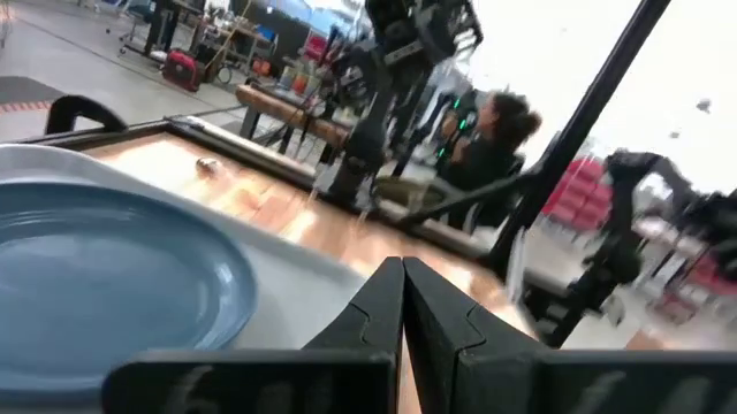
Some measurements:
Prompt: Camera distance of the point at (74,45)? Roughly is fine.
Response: 4326 millimetres.

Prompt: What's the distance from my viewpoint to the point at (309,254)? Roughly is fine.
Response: 484 millimetres.

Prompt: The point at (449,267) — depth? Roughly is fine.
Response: 723 millimetres.

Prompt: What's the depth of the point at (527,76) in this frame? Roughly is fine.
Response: 4864 millimetres.

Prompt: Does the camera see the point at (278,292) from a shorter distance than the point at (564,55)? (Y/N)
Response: Y.

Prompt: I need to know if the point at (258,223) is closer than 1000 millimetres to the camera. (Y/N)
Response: Y.

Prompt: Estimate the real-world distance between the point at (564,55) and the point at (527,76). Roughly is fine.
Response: 504 millimetres.

